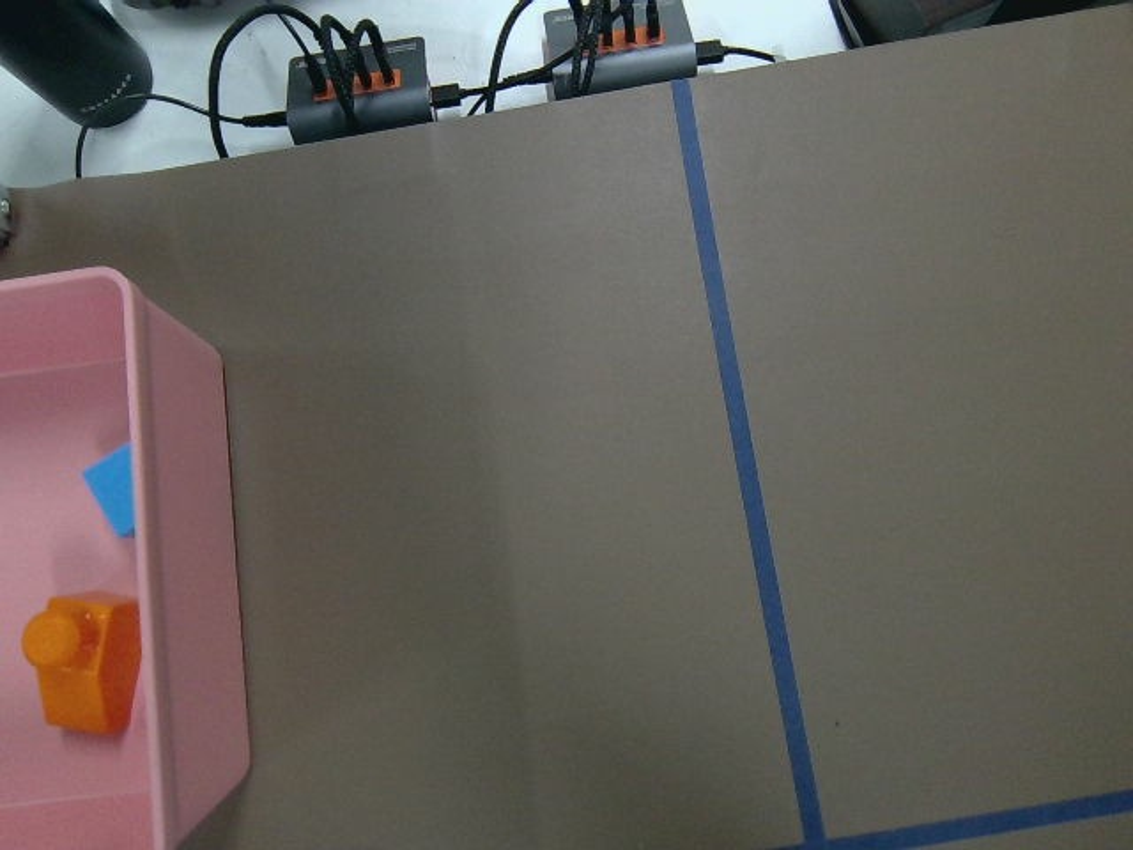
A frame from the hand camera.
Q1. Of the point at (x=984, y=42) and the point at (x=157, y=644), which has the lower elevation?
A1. The point at (x=984, y=42).

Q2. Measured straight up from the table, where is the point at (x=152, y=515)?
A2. 9.3 cm.

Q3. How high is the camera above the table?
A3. 41.9 cm.

